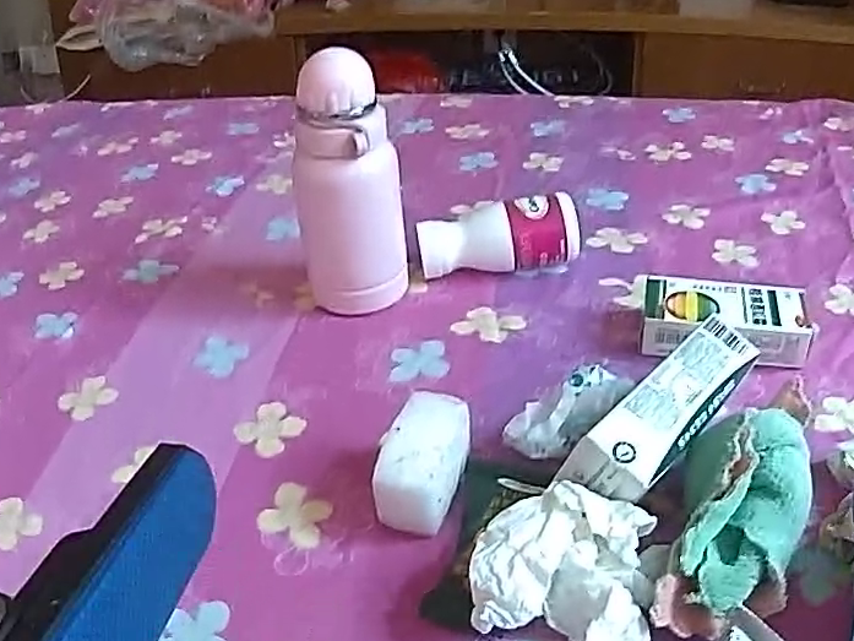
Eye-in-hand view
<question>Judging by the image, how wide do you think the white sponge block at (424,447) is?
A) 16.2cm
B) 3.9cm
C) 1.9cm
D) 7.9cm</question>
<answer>B</answer>
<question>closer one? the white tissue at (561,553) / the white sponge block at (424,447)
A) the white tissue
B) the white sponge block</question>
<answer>A</answer>
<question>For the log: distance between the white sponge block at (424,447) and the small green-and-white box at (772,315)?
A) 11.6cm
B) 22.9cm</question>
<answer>B</answer>
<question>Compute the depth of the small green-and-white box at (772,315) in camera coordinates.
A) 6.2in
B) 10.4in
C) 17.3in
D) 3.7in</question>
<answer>C</answer>
